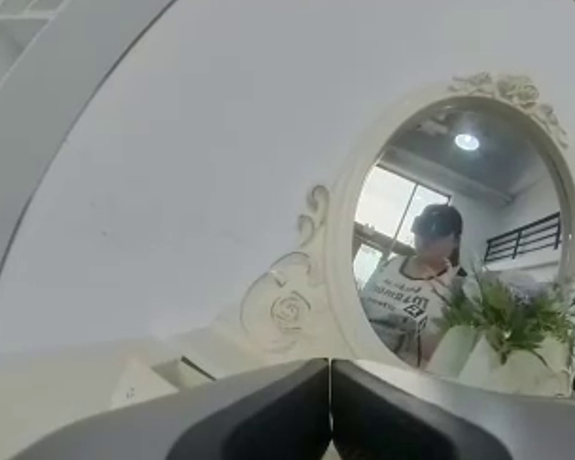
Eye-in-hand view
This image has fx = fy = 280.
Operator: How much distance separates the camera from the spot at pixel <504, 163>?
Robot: ~486 mm
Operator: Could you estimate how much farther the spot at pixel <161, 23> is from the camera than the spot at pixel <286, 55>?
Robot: ~123 mm
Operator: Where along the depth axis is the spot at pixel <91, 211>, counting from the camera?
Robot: ~644 mm
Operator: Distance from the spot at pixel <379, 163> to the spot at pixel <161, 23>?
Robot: ~819 mm
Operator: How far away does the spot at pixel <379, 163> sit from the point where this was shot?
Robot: ~511 mm
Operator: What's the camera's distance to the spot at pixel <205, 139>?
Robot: ~625 mm
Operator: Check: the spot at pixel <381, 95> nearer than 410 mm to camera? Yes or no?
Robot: no
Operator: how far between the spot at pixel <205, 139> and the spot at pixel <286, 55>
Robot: ~287 mm
